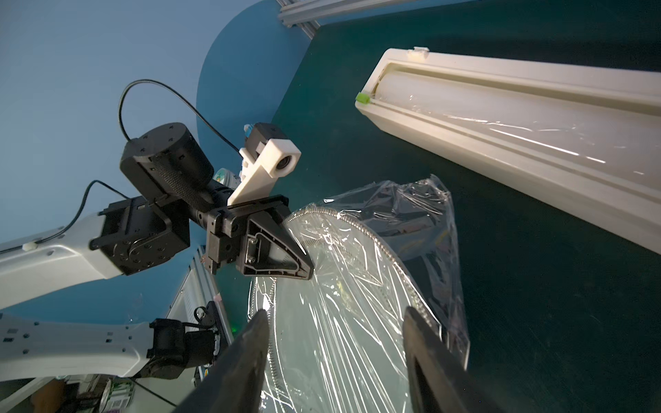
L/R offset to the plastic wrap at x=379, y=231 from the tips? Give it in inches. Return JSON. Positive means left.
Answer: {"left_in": -1.2}
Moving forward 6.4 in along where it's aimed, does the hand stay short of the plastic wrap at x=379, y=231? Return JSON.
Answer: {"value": false}
